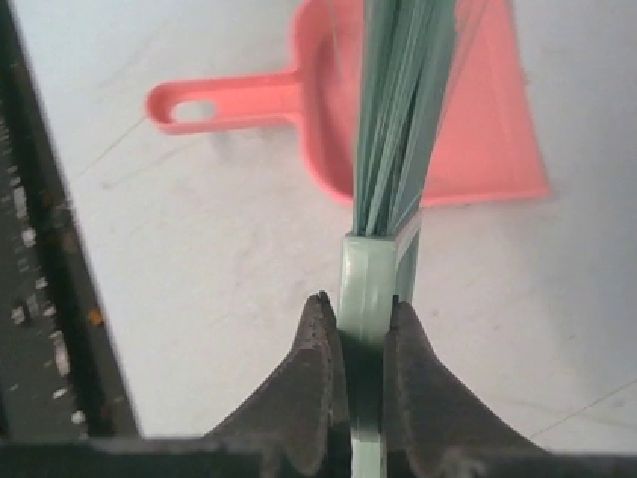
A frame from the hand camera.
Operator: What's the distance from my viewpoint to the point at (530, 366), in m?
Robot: 0.318 metres
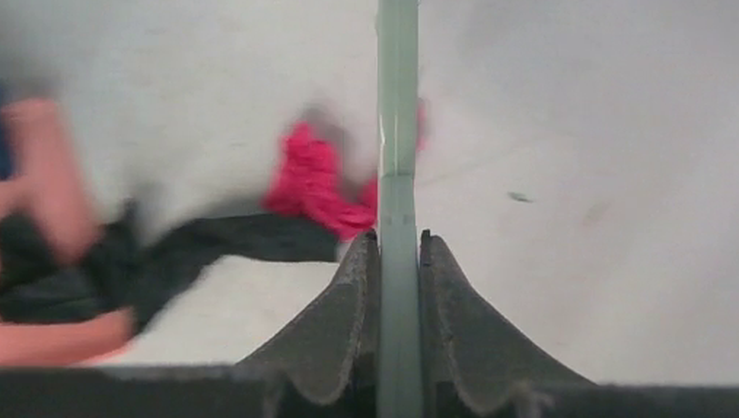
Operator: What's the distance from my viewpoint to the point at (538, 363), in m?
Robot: 0.082 metres
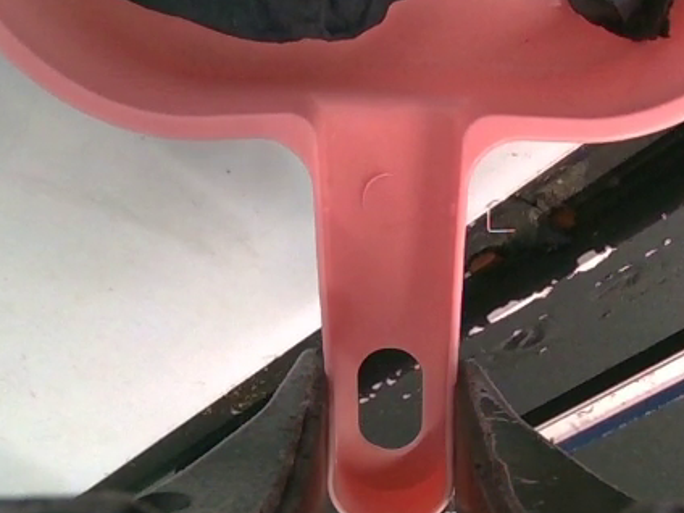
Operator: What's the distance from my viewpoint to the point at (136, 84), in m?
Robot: 0.120 metres
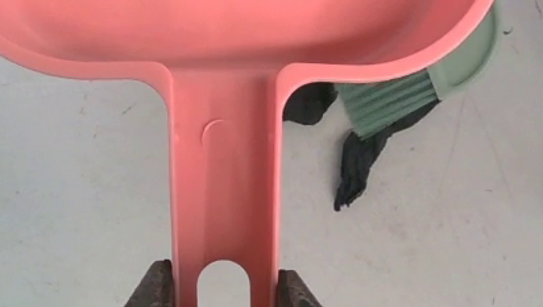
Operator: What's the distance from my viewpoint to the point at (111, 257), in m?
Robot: 0.409 metres
